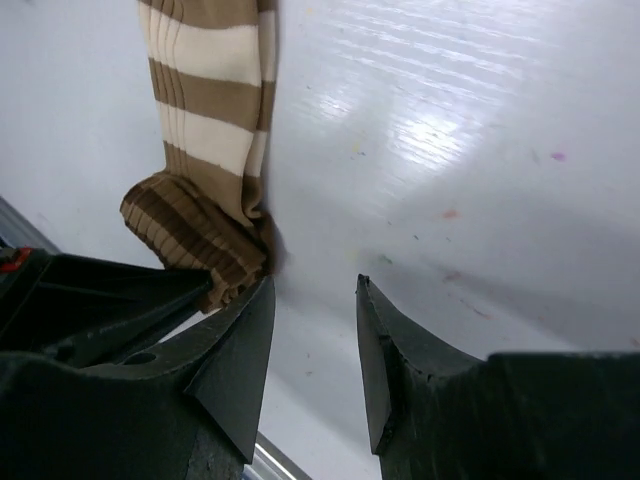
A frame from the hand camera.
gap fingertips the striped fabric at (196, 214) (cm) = 10
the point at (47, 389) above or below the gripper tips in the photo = below
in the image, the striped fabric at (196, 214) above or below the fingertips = above
